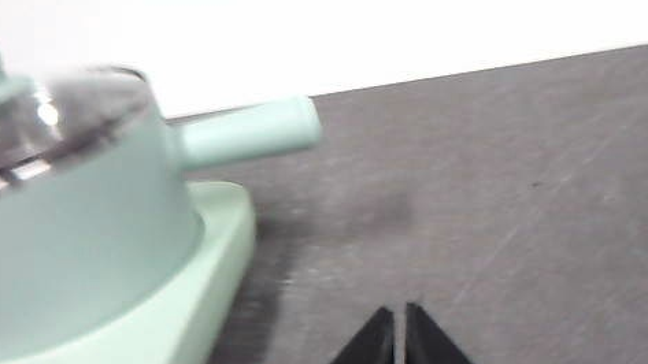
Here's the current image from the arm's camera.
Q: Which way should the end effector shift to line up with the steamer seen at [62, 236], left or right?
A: Going by the photo, left.
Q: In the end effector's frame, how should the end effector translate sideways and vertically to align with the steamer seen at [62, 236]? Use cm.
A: Shift 15.2cm left and 5.4cm down.
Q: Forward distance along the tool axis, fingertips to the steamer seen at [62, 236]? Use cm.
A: I'd say 15.0cm.
